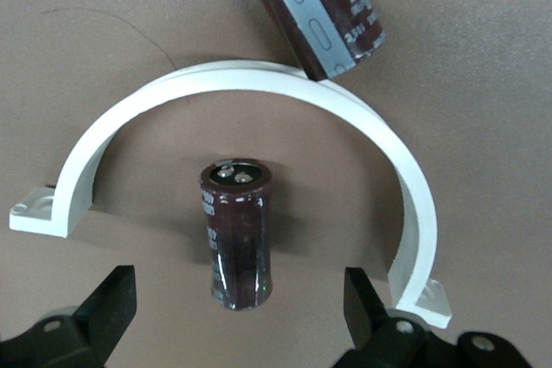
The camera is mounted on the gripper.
Prompt: To centre the white curved clip in the frame, would a right or left pan of the camera help?
Response: Left.

Prompt: If you walked around to the far side and faced the camera, would the capacitor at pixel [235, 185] be on your right or left relative to the white curved clip?
Response: Left.

